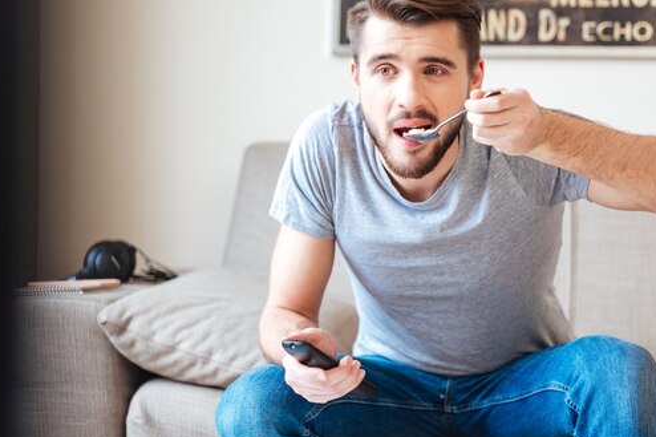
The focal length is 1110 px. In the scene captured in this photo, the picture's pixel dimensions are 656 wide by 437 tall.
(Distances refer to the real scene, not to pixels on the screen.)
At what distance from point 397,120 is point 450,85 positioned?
10 centimetres

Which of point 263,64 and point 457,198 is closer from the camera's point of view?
point 457,198

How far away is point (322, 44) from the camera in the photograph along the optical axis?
3.00m

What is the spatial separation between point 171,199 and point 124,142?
208 mm

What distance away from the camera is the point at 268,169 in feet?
9.10

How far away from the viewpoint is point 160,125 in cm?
309

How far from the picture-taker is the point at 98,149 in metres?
3.11

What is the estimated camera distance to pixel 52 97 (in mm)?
3124

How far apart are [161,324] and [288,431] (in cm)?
57

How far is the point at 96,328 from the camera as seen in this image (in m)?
2.14

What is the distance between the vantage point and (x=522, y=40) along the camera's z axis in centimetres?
287

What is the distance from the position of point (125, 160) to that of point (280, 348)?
4.99ft

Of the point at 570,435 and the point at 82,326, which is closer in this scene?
the point at 570,435

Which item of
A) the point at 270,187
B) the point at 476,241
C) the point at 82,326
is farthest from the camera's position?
the point at 270,187

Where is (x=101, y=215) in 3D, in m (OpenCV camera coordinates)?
(-0.64, -0.01, 3.13)

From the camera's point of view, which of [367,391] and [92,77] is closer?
[367,391]

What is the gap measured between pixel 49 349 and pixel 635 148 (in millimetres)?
1182

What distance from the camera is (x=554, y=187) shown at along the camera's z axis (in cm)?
177

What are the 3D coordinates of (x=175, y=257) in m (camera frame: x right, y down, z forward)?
(-0.43, 0.11, 3.11)

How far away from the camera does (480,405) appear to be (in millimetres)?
1768

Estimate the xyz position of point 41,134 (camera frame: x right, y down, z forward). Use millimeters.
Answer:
(-804, -235, 3129)

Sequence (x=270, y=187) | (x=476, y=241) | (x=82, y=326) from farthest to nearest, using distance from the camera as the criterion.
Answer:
1. (x=270, y=187)
2. (x=82, y=326)
3. (x=476, y=241)

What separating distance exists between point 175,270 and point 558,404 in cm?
154
